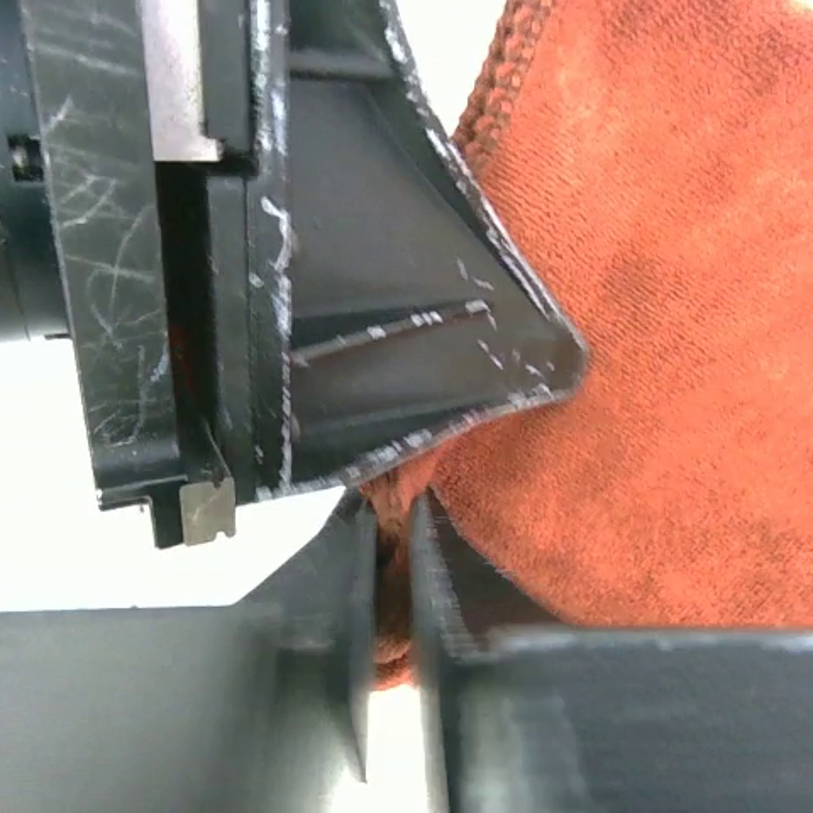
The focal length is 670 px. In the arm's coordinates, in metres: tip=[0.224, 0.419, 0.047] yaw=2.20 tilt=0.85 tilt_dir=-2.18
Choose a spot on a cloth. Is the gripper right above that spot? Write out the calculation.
Cloth: at (703, 168)
Going straight down, the gripper lands at: (393, 496)
Error right in the picture ≈ 0.062 m
Error up in the picture ≈ 0.068 m
Picture right, in the arm's axes = (cos(yaw), sin(yaw)) = (cos(2.20), sin(2.20)) = (-0.589, 0.808)
Picture up, in the arm's axes = (-sin(yaw), cos(yaw)) = (-0.808, -0.589)
Move = error right * picture right + error up * picture up = 0.062 * (-0.589, 0.808) + 0.068 * (-0.808, -0.589) = (-0.091, 0.010) m
Target = tip + move = (0.224, 0.419) + (-0.091, 0.010) = (0.133, 0.429) m
Length of the move = sqrt((-0.091)^2 + 0.010^2) = 0.092 m
Lined up (within 0.02 m)? 0.092 >= 0.02, so no
